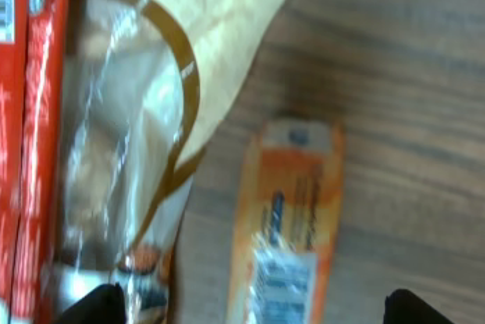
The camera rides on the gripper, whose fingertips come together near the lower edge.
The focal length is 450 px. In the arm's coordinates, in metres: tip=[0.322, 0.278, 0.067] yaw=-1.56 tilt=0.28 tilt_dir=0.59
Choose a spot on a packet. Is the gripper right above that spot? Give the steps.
Packet: at (292, 175)
Spot straight below the gripper: (271, 267)
Gap right in the picture ≈ 0.005 m
Gap up in the picture ≈ 0.024 m
Picture right, in the arm's axes = (cos(yaw), sin(yaw)) = (cos(-1.56), sin(-1.56)) = (0.011, -1.000)
Picture up, in the arm's axes = (-sin(yaw), cos(yaw)) = (1.000, 0.011)
Move = gap right * picture right + gap up * picture up = 0.005 * (0.011, -1.000) + 0.024 * (1.000, 0.011) = (0.024, -0.005) m
Target = tip + move = (0.322, 0.278) + (0.024, -0.005) = (0.346, 0.273) m
Distance to move = sqrt(0.024^2 + (-0.005)^2) = 0.025 m
Lined up (within 0.02 m)? 0.025 >= 0.02, so no
